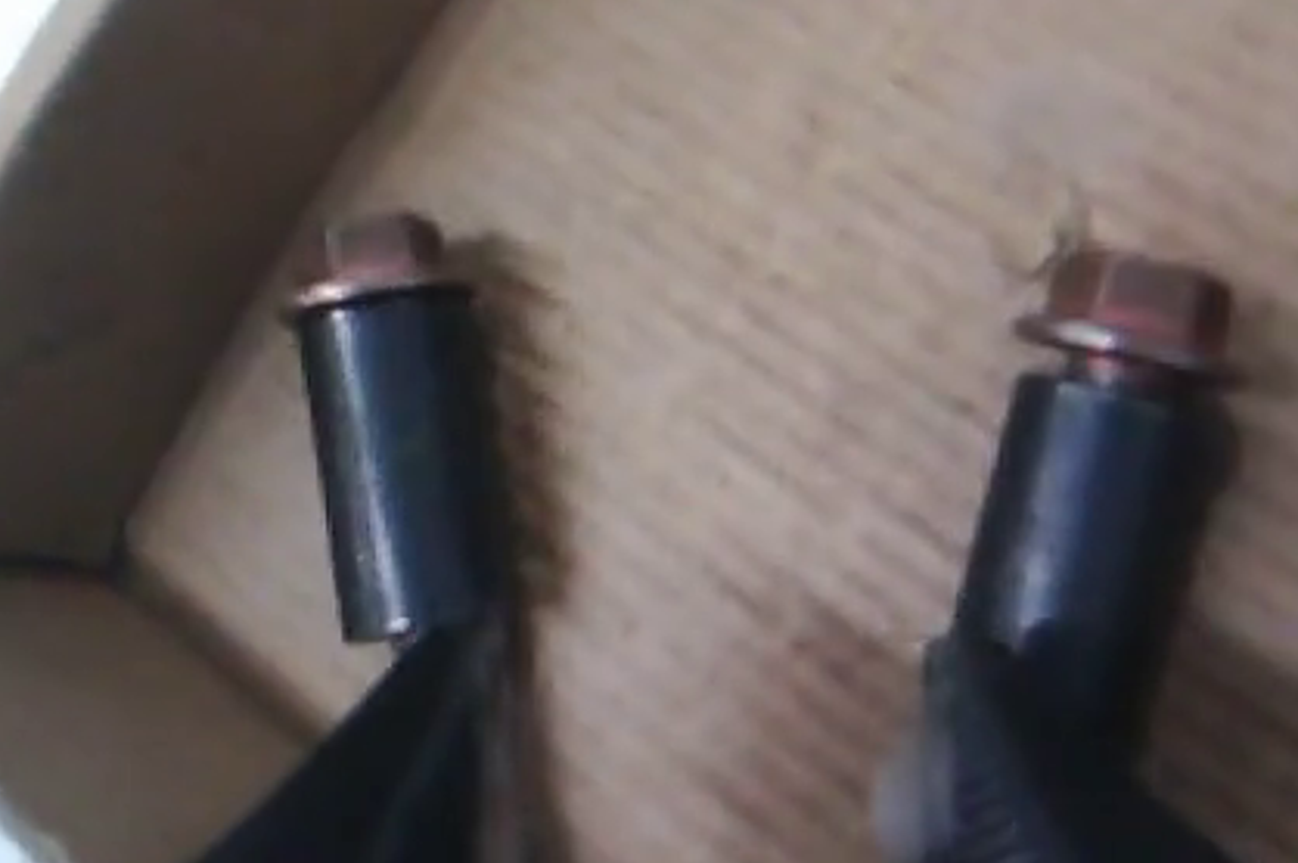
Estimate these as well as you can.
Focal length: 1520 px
Which vertical line of a 3x3 composition grid lies closer to the rusty bolt near (1138, 308): left or right?
right
Sweeping sideways from the photo's centre, which direction gets you to the rusty bolt near (1138, 308) before you hit the edge, right or left?
right
